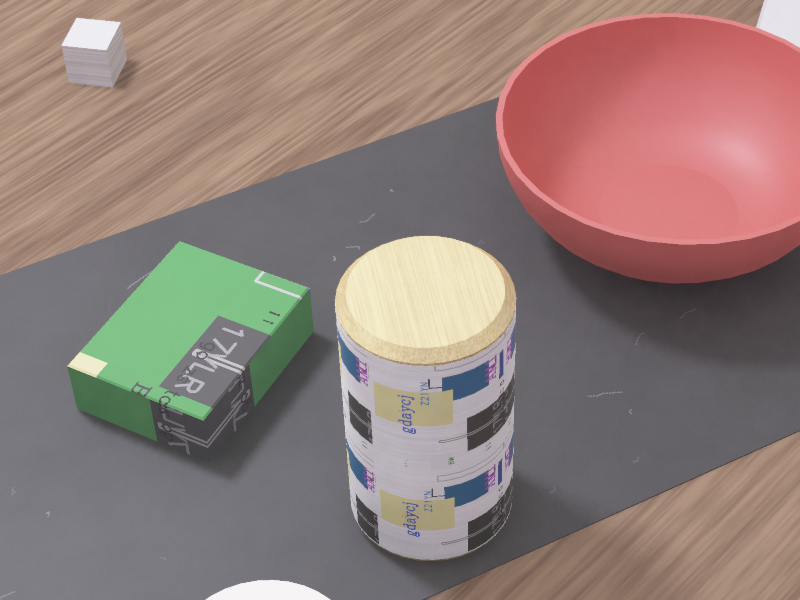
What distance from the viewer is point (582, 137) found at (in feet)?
2.896

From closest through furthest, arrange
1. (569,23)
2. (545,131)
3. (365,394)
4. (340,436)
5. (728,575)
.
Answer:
(365,394), (728,575), (340,436), (545,131), (569,23)

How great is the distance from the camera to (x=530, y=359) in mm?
799

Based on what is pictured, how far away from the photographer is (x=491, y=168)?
891 millimetres

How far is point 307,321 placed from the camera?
805 millimetres

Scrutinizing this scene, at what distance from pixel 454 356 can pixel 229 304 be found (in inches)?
7.01

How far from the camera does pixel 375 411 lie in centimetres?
66.4

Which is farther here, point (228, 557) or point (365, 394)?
point (228, 557)

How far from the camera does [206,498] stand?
749 mm

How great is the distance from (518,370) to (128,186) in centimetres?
22.6

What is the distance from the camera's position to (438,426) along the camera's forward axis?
66.1cm

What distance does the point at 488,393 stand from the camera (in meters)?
0.660

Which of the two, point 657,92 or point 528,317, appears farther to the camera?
point 657,92

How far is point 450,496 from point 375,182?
23.9 cm

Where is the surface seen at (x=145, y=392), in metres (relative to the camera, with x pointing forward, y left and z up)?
(0.753, 0.106, -0.038)

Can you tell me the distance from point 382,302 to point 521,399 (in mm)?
147

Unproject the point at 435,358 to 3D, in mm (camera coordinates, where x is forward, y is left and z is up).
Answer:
(637, -12, -21)

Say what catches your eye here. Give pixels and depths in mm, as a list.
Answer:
- bowl [659, 145]: 890 mm
- block [94, 52]: 933 mm
